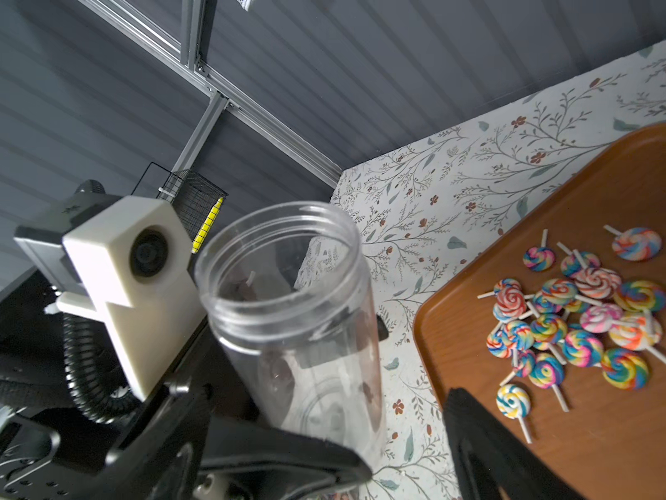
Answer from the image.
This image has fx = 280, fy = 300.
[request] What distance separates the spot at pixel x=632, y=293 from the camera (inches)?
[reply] 8.6 in.
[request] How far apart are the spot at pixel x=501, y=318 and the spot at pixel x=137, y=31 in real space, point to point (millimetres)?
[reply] 835 mm.
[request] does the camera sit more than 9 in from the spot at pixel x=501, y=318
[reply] Yep.
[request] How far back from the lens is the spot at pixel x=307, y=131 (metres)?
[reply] 0.748 m.
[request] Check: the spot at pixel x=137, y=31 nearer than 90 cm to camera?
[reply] Yep.
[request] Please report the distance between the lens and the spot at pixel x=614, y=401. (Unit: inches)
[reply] 8.1 in.
